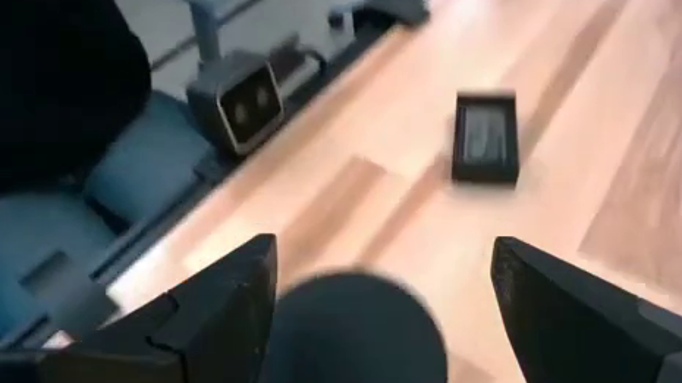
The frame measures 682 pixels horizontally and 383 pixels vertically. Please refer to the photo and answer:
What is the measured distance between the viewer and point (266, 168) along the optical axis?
290 mm

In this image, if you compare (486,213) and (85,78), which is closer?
(486,213)

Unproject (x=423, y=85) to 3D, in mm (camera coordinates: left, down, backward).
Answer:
(-56, -72, -323)

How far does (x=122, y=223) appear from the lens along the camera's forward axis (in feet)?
1.74

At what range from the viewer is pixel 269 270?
96mm

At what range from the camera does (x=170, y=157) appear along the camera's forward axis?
53.4 centimetres

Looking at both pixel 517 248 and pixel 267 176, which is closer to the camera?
pixel 517 248

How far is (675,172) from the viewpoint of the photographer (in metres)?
0.25

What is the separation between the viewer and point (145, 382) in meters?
0.05

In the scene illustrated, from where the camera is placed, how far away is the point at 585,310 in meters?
0.07

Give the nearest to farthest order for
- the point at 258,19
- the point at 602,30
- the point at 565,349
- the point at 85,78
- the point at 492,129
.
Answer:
1. the point at 565,349
2. the point at 492,129
3. the point at 602,30
4. the point at 85,78
5. the point at 258,19

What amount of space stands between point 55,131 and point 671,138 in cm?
54.9

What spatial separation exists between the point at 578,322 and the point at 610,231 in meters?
0.18

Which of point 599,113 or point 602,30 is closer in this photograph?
point 599,113

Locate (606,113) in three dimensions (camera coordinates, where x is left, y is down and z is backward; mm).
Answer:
(-160, -47, -285)

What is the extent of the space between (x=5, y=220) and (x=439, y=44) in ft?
1.55

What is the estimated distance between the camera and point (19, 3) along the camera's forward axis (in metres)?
0.44

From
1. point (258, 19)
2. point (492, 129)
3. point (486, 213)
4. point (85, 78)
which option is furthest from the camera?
point (258, 19)

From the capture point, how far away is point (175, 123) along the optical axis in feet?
1.88

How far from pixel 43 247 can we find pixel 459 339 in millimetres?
456

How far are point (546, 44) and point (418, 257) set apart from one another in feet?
0.66

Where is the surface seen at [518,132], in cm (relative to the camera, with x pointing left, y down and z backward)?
(-10.6, -3.5, -28.3)

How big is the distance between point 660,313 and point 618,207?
19.6cm
